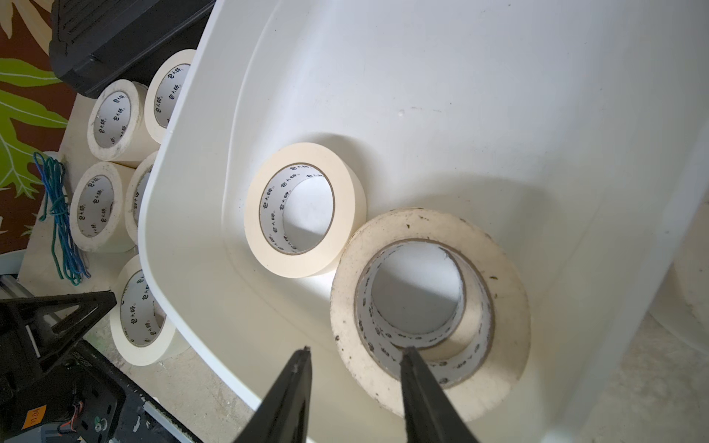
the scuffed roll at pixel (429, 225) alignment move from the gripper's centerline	right 1.8 in and up 0.7 in
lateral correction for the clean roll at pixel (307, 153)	left
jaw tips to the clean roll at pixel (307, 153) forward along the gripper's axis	6.7 in
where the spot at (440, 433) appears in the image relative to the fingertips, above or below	below
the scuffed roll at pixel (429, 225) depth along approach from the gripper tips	2.8 in
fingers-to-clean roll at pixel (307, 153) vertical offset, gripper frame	up 1.4 in
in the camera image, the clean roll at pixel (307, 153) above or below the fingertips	above
